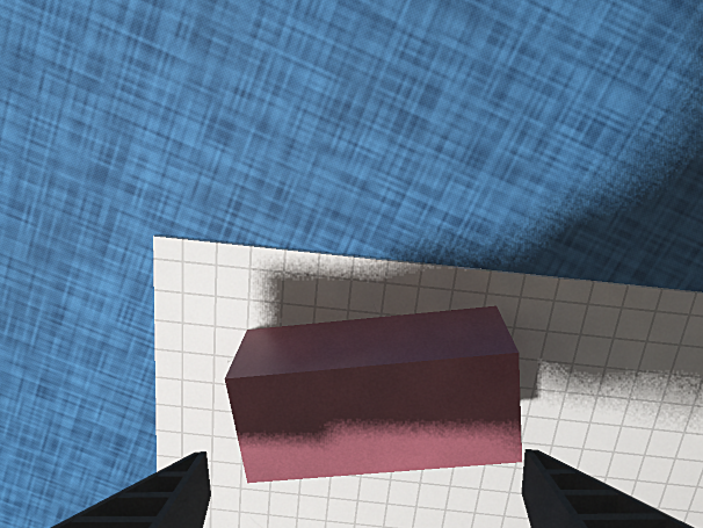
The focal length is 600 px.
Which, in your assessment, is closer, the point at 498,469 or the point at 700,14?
the point at 700,14

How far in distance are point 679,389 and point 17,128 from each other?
0.771 feet

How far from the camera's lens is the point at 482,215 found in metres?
0.191

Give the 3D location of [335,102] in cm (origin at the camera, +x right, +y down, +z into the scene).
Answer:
(-0.5, -4.9, 18.0)

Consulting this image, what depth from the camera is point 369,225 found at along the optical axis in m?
0.193

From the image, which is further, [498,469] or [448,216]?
[498,469]

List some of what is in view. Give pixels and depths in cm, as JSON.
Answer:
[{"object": "block", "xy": [377, 396], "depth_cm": 17.5}]

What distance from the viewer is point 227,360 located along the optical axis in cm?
21.0

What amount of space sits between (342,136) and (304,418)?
0.283 ft

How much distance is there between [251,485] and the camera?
22.8 cm

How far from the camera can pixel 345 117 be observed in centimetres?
18.2

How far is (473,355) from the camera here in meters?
0.170

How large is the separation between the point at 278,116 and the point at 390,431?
101 mm

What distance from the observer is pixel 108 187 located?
0.629 feet

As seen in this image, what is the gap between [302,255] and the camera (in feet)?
0.642

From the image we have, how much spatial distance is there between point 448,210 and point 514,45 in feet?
0.171

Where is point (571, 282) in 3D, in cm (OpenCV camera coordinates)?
(7.2, 0.6, 19.5)
